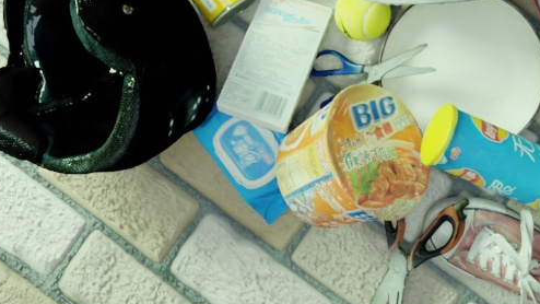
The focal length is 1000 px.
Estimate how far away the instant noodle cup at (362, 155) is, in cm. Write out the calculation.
Endpoints: (276, 170), (430, 171)
Real size ≈ 17.0 cm
Apparent size = √((430 − 276)² + (171 − 170)²) = 154 px
Distance = focal length × real size ÷ apparent size = 1000 × 17.0 ÷ 154 = 110.4 cm
